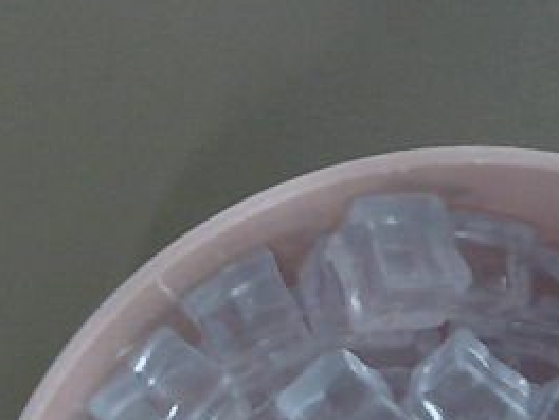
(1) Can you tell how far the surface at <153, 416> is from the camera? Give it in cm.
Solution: 20.8
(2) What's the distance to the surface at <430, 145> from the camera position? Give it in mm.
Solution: 292
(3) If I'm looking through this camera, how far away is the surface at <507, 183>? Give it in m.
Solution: 0.195
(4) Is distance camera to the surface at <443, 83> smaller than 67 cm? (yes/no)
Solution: Yes.
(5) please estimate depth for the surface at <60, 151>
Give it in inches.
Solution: 12.2
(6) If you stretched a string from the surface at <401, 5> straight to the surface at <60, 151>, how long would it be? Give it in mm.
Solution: 113
